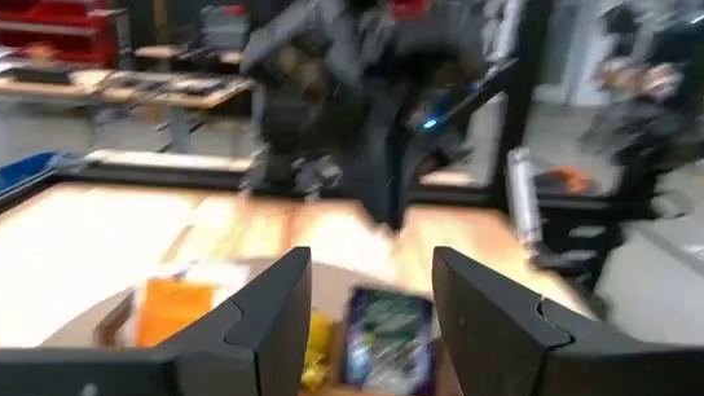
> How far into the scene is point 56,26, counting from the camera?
3.67m
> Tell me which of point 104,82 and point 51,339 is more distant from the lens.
point 104,82
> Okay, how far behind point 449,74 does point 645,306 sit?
1.76m
